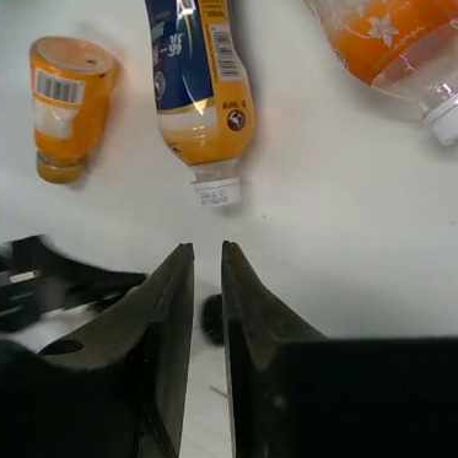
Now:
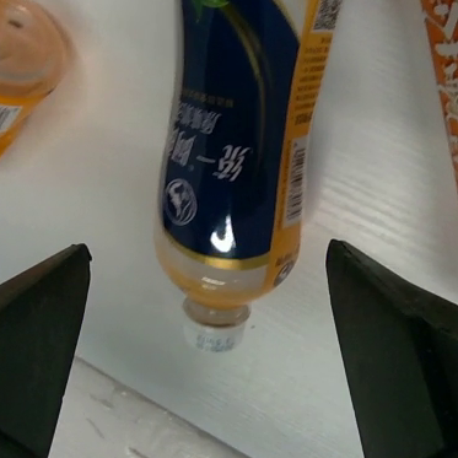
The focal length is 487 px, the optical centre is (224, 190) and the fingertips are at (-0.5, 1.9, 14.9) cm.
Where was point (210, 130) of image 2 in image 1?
[162, 32]
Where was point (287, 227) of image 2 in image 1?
[225, 82]
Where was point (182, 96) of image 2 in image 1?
[150, 28]
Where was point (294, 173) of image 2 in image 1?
[218, 46]
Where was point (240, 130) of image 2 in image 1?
[175, 24]
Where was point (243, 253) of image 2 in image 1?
[197, 98]
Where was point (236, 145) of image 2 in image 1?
[174, 33]
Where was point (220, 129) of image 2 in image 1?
[166, 29]
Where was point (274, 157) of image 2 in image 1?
[199, 35]
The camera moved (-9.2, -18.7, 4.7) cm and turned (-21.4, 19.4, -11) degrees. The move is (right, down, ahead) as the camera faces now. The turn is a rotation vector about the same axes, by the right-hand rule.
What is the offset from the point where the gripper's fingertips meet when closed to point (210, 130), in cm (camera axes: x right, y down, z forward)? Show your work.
Match in image 1: (162, 32)
Lens distortion: small
With the camera's turn undone = (162, 32) rotated by (21.4, -19.4, 11) degrees = (5, -279)
Disparity in y = -279 - 130 = -409 px
Pixels from centre = -279 - 190 = -469 px
Depth = (focal length · move down - pixels from centre · move ahead) / disparity = (487 · (-18.7) - (-469) · 4.7) / (-409) = (-9106.9 - (-2204.3)) / (-409) = -6902.6 / (-409) = 16.9 cm
Right of the camera = (x - centre x) · depth / focal length = (210 - 224) · 16.9 / 487 = -0.5 cm
Down from the camera = (y - centre y) · depth / focal length = (130 - 190) · 16.9 / 487 = -2.1 cm
Offset = (right, down, depth) - fingertips = (-0.5, -2.1, 16.9) - (-0.5, 1.9, 14.9) = (0.0, -4.0, 2.0) cm
Would the fingertips close on that exact spot? no
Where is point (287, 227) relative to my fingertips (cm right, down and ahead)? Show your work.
Match in image 1: (225, 82)
Lens distortion: small
With the camera's turn undone = (225, 82) rotated by (21.4, -19.4, 11) degrees = (84, -167)
Disparity in y = -167 - 227 = -394 px
Pixels from centre = -167 - 190 = -357 px
Depth = (focal length · move down - pixels from centre · move ahead) / disparity = (487 · (-18.7) - (-357) · 4.7) / (-394) = (-9106.9 - (-1677.9)) / (-394) = -7429 / (-394) = 18.9 cm
Right of the camera = (x - centre x) · depth / focal length = (287 - 224) · 18.9 / 487 = 2.4 cm
Down from the camera = (y - centre y) · depth / focal length = (227 - 190) · 18.9 / 487 = 1.4 cm
Offset = (right, down, depth) - fingertips = (2.4, 1.4, 18.9) - (-0.5, 1.9, 14.9) = (2.9, -0.5, 4.0) cm
Would the fingertips close on that exact spot? no
